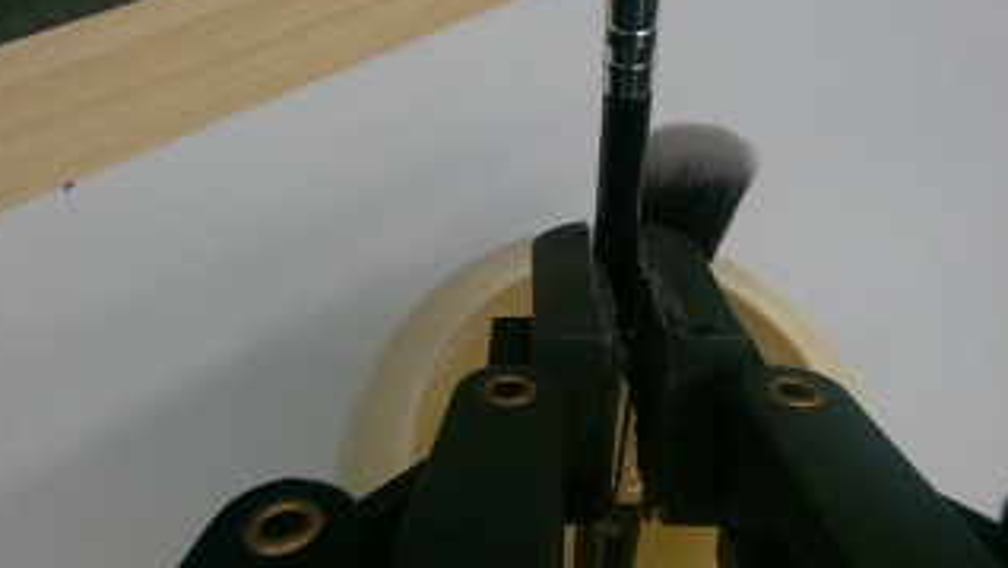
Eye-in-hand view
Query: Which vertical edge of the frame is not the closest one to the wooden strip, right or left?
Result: right
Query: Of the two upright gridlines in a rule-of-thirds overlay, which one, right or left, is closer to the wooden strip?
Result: left
